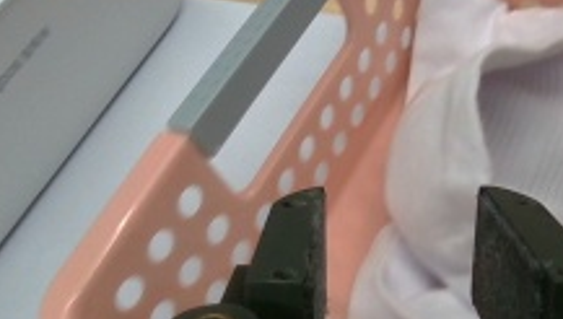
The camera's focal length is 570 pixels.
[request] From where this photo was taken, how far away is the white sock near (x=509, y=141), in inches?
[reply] 7.9 inches.
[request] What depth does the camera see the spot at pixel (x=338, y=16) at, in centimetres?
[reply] 30.5 centimetres.
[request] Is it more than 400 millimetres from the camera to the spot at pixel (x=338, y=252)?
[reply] No.
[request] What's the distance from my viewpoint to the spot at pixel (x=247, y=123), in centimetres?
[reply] 28.0 centimetres.
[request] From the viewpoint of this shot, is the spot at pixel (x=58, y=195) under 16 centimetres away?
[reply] No.
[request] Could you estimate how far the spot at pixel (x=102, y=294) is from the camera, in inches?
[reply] 5.8 inches.
